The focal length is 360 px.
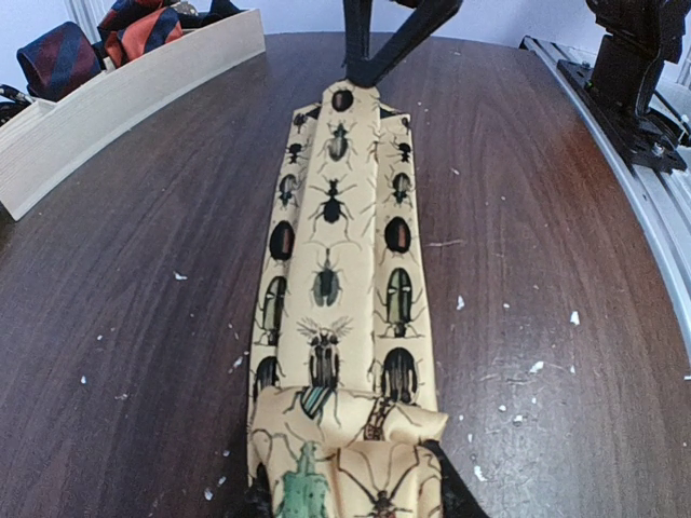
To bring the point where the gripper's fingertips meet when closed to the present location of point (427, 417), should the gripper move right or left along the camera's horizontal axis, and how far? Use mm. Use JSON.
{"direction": "right", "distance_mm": 19}

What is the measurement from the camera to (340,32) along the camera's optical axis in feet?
1.273

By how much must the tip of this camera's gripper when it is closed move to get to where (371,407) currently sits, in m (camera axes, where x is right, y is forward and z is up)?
(0.004, 0.003, 0.015)

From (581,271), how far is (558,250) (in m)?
0.016

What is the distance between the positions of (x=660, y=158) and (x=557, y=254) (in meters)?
0.163

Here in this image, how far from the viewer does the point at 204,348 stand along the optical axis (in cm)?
13.5

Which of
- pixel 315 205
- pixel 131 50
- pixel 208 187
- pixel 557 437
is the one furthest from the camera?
pixel 131 50

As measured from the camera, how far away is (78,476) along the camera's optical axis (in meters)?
0.098

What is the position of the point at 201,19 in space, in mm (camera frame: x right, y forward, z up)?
(-158, 292, 258)

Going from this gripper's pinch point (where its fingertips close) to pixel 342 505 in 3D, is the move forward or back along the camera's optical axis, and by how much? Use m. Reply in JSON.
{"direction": "back", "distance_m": 0.024}

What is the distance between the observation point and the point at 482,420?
0.115 meters

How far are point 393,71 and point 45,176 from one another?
0.310 metres

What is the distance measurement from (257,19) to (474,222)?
329 millimetres

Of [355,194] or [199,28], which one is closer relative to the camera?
[355,194]

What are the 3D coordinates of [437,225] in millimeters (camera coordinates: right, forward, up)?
(41, 173, 22)

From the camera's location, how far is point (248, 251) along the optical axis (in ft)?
0.543

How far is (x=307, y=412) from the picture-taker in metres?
0.093

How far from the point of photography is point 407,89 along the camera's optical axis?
273 millimetres

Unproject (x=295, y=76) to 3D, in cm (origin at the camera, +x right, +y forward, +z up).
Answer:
(-5.4, 29.7, 17.7)

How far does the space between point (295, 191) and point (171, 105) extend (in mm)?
201

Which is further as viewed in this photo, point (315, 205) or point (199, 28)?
point (199, 28)

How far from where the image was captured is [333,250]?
0.141m

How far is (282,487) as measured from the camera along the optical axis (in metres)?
0.068

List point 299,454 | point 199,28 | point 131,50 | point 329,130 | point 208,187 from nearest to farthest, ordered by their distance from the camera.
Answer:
point 299,454 < point 329,130 < point 208,187 < point 131,50 < point 199,28

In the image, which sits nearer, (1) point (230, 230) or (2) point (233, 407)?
(2) point (233, 407)

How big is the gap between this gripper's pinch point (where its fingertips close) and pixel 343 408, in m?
0.016

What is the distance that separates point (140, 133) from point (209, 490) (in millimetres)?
272
